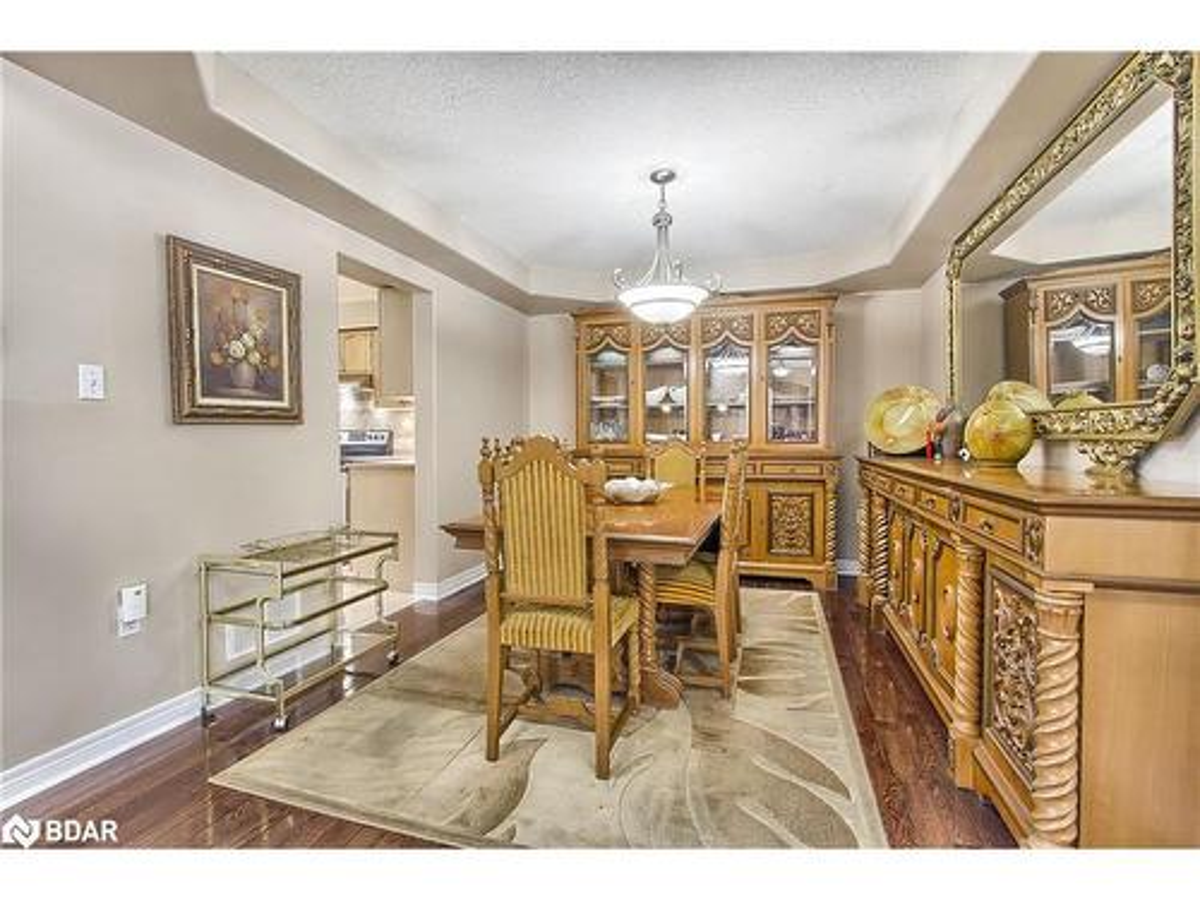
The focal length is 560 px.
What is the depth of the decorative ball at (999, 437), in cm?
220.7
